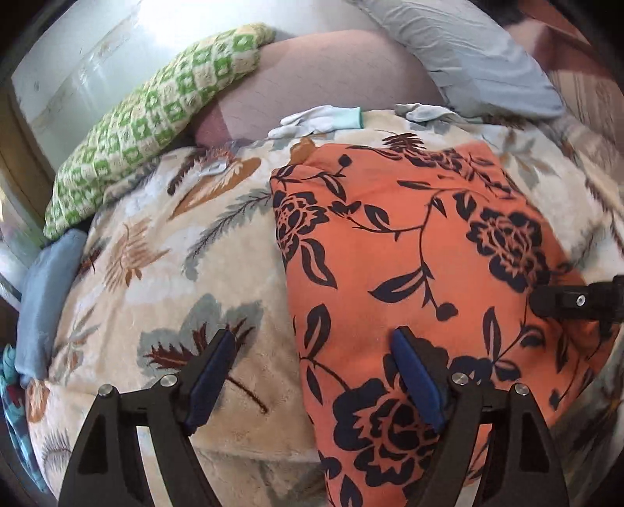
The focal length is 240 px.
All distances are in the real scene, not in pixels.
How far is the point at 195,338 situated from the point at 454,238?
0.21 meters

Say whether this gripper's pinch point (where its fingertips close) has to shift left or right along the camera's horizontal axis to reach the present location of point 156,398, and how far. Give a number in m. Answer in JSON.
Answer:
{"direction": "left", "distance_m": 0.052}

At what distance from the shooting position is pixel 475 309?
98mm

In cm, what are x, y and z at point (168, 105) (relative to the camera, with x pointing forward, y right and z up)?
(29.9, -25.8, 29.5)

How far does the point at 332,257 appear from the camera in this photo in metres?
0.13

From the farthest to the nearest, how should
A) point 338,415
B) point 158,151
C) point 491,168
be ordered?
point 158,151
point 491,168
point 338,415

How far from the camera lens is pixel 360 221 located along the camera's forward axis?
147 millimetres

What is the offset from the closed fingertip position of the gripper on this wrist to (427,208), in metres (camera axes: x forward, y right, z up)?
(0.007, 0.075, 0.073)

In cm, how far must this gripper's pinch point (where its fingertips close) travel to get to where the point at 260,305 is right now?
7.2

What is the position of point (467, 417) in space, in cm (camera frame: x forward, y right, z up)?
(5.0, 4.7, -4.5)

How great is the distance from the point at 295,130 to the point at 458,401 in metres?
0.43

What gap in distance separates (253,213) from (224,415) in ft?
0.69

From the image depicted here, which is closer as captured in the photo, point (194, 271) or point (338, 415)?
point (338, 415)

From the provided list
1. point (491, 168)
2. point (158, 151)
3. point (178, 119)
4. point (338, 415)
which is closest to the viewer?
point (338, 415)

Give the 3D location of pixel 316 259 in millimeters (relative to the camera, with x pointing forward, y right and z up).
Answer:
(133, 3, 4)

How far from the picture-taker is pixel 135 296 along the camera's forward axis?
22.8 centimetres

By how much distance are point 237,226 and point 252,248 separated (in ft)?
0.15

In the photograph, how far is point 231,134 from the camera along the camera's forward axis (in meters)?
0.41

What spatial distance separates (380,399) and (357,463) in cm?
3.2

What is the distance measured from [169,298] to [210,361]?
17.0 cm

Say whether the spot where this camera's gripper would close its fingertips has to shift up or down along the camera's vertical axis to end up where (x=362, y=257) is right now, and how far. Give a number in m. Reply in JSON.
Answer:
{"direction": "up", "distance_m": 0.040}

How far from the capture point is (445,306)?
0.10m

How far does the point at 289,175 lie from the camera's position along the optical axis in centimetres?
19.8

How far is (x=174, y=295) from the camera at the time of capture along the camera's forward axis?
21.7 centimetres

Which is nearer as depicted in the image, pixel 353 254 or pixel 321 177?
pixel 353 254

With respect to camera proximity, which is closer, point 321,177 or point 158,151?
point 321,177

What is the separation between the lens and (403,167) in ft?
0.60
